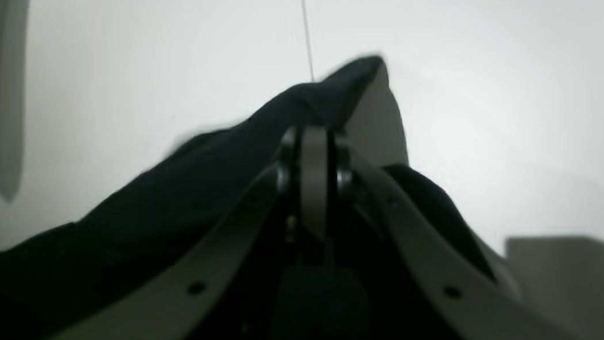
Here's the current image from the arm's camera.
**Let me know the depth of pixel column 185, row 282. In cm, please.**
6.1

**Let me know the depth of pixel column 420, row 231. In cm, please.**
7.1

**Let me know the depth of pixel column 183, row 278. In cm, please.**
6.2

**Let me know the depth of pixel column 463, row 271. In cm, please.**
6.0

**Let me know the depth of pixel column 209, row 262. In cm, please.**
6.6

